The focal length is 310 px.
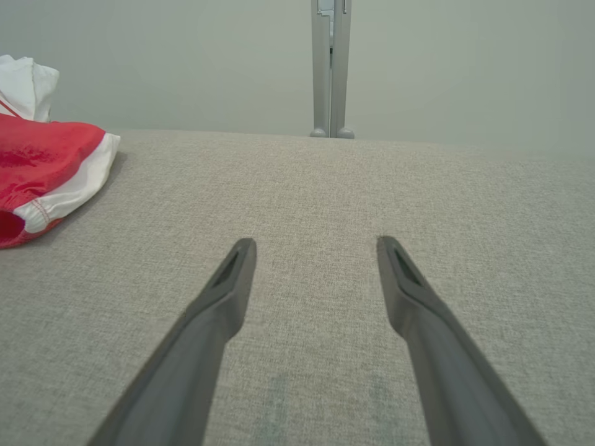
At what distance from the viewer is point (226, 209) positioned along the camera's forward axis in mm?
248

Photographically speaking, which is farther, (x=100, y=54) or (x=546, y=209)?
(x=100, y=54)

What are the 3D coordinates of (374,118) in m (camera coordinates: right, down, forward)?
(0.162, -0.223, 0.642)

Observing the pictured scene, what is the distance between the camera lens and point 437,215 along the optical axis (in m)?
0.234

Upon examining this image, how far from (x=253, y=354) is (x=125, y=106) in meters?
0.743

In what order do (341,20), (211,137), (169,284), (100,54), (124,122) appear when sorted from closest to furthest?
(169,284), (211,137), (341,20), (100,54), (124,122)

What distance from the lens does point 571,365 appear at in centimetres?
14.4

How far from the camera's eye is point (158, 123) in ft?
2.349

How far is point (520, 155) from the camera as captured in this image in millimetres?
318

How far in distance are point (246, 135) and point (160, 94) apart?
0.422 metres

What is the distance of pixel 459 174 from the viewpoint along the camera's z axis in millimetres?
283

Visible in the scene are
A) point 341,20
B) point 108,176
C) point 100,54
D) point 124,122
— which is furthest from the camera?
point 124,122

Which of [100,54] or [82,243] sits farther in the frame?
[100,54]

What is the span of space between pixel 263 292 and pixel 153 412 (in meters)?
0.128

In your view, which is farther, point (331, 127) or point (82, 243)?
point (331, 127)

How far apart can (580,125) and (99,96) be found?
1.029m

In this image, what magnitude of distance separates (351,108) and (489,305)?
0.549 metres

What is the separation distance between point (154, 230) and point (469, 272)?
0.729ft

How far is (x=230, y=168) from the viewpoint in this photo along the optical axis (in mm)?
303

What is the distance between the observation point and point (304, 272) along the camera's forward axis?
0.639 feet

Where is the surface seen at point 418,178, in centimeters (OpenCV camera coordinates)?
(11.1, -4.1, 27.8)

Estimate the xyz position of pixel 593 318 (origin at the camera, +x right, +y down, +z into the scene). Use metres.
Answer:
(0.167, 0.054, 0.163)

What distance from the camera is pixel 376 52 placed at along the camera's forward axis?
57.3cm
